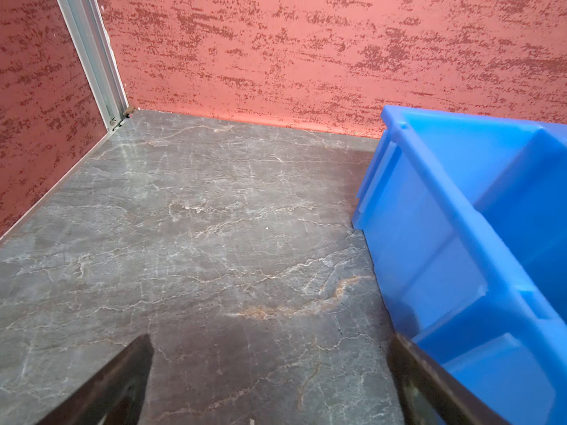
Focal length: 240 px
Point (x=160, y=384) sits 0.153 metres from the camera.
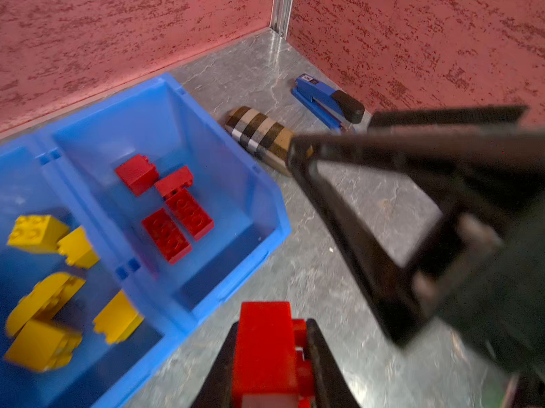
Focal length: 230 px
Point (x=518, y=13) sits 0.310 metres from the camera.
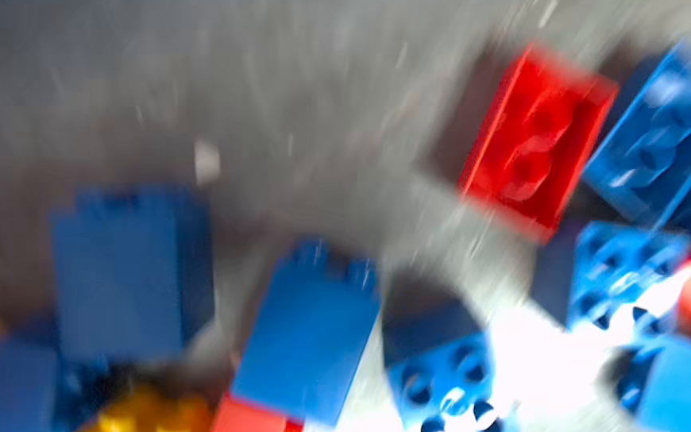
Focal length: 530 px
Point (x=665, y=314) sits 0.146 metres from the camera.
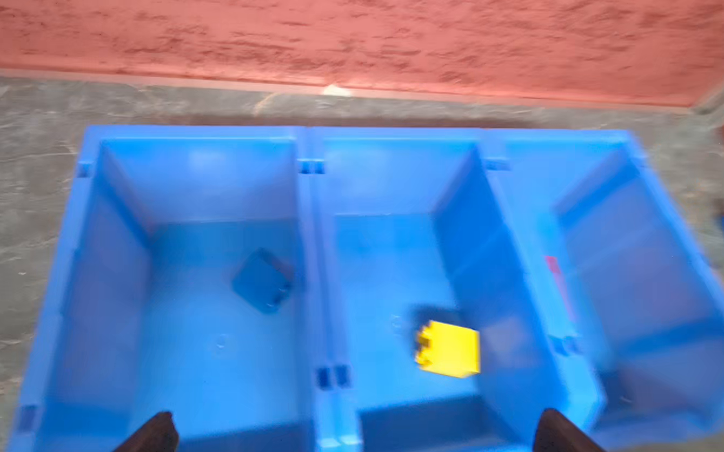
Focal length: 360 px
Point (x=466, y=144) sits 0.309 metres from the camera.
